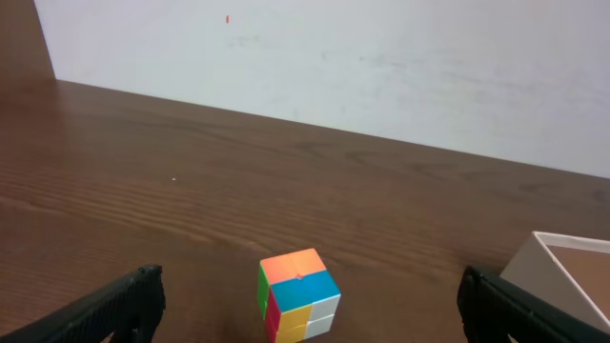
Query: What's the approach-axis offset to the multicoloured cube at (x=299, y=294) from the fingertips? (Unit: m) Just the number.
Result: 0.091
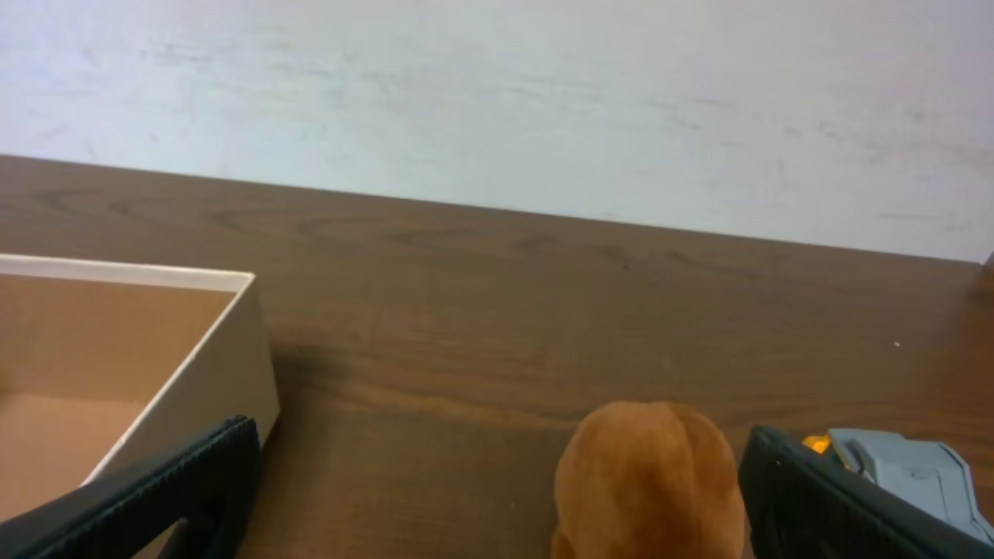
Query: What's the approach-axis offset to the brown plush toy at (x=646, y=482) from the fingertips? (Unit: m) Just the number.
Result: 0.076
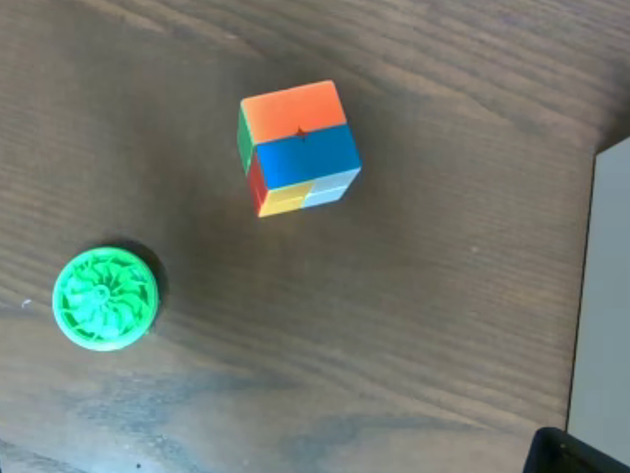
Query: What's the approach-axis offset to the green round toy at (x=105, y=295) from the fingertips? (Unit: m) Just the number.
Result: 0.166
